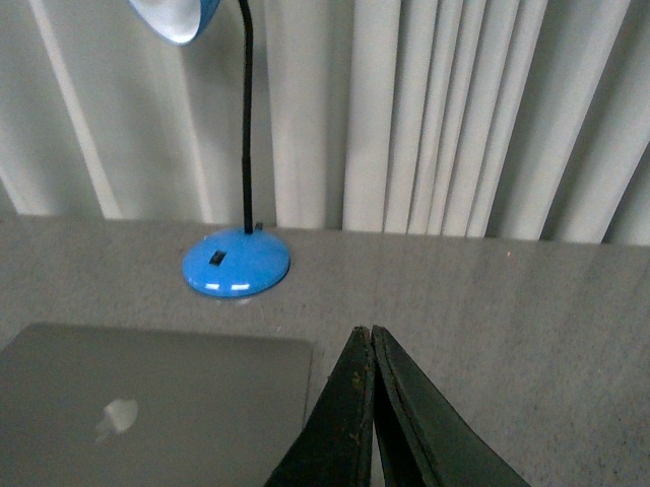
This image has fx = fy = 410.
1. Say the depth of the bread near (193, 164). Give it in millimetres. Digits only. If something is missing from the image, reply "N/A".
N/A
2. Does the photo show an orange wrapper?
No
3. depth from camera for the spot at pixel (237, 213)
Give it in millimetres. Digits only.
635
